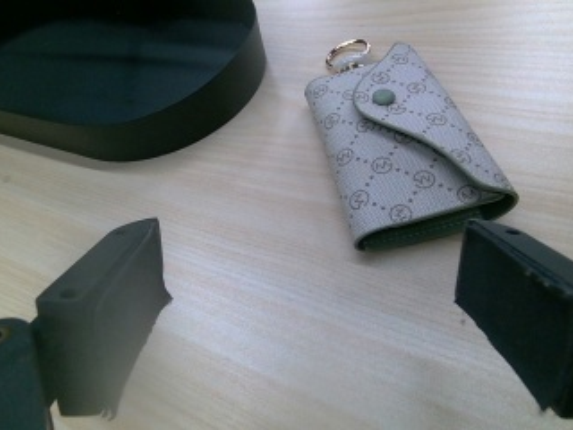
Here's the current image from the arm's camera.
The grey patterned key pouch stays where it is. Does the black tray at pixel (108, 79) need to move up or down in the image to get there?
Options: down | up
down
Left or right: which way does the grey patterned key pouch travel to reach the black tray at pixel (108, 79) in this shot?
Options: left | right
left
The grey patterned key pouch stays put while the black tray at pixel (108, 79) is moved to it. Is that move closer to the camera or farther from the camera?
Options: farther | closer
closer
With an aperture of 8.1 centimetres, is the gripper too narrow for the grey patterned key pouch?
Options: No | Yes
No
